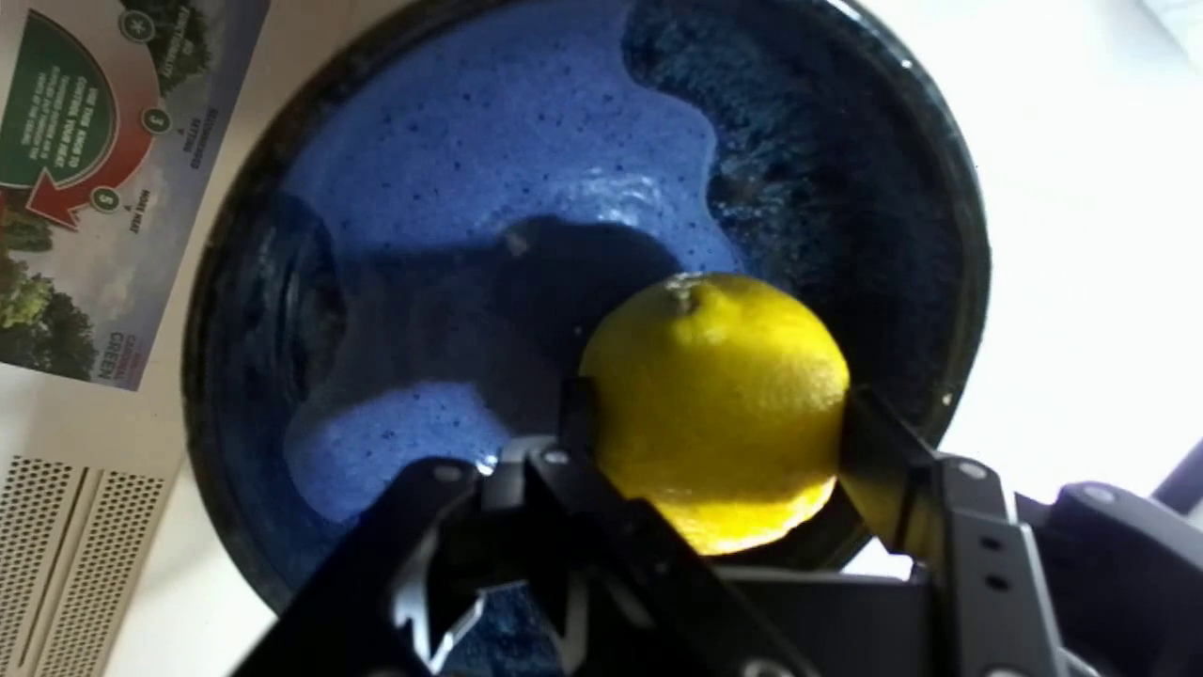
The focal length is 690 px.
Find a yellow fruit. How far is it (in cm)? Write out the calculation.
Location: (719, 348)
Edge pixels: (691, 273), (753, 547)
Size in pixels = √((753 − 691)² + (547 − 273)²) = 281 px
Actual size ≈ 6.6 cm
Distance from the camera = focal length × actual size / size in pixels = 690 × 6.6 / 281 = 16.2 cm
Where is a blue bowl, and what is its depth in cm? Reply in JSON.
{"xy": [441, 141], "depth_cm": 16.0}
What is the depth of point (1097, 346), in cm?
28.9
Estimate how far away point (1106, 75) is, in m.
0.230
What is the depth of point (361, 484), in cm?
18.6
